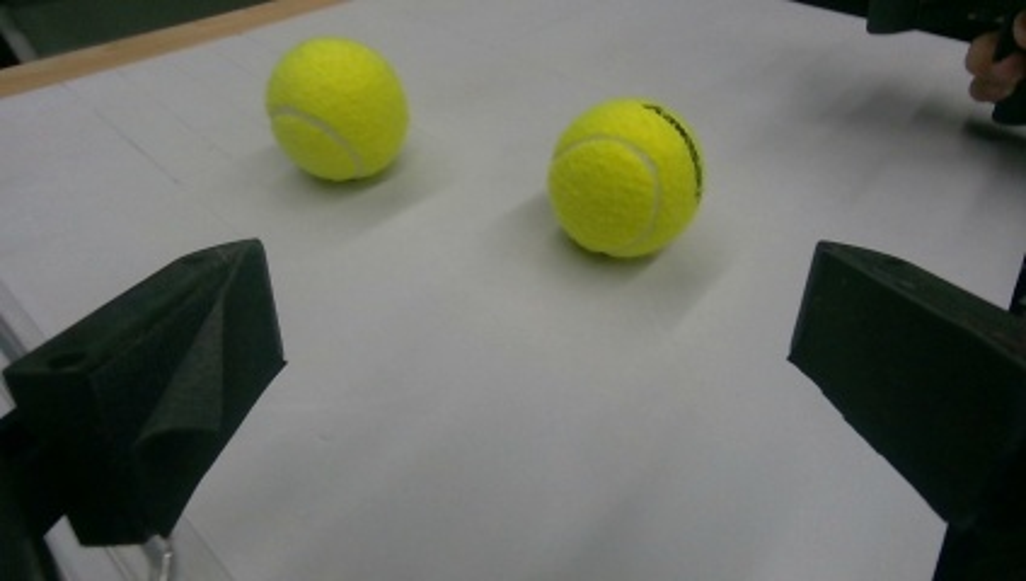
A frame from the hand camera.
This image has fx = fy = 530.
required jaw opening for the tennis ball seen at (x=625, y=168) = 6 cm
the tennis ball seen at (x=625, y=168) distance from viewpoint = 20 cm
